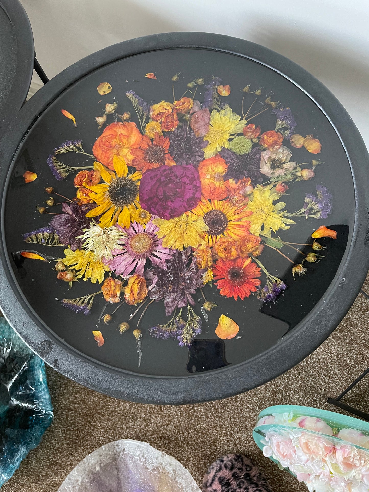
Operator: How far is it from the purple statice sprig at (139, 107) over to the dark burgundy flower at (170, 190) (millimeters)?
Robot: Roughly 115 mm
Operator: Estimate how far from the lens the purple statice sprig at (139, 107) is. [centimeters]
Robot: Roughly 53.9 cm
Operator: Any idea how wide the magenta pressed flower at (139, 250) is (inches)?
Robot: Roughly 2.7 in
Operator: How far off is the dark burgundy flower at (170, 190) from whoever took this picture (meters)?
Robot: Roughly 0.511 m
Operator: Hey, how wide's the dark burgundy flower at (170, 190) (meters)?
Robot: Roughly 0.073 m
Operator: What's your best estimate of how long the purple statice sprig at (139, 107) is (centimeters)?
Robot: Roughly 5.4 cm
